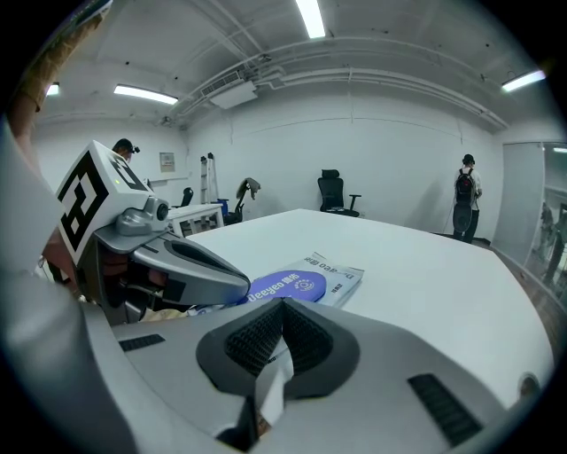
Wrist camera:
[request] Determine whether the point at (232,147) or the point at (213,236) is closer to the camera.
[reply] The point at (213,236).
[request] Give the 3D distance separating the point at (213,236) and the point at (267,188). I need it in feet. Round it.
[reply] 8 feet.
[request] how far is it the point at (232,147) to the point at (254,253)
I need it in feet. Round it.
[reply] 10 feet.
